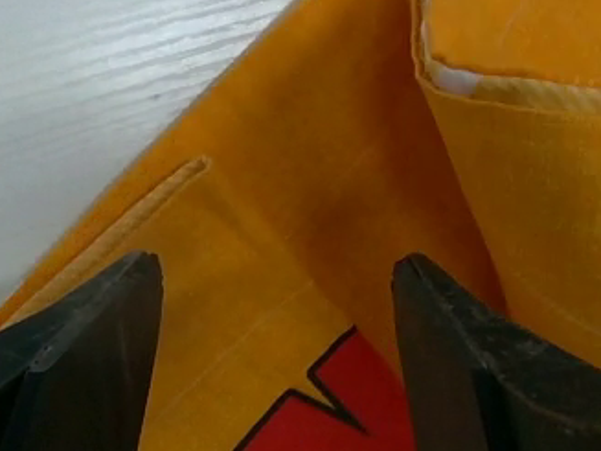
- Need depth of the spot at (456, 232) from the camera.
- 23.3 centimetres or so.
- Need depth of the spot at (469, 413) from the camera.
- 8.4 centimetres or so.
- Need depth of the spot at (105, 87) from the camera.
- 19.1 centimetres or so.
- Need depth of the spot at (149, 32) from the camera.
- 19.5 centimetres or so.
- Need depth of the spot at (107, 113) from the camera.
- 19.1 centimetres or so.
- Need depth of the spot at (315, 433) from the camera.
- 21.6 centimetres or so.
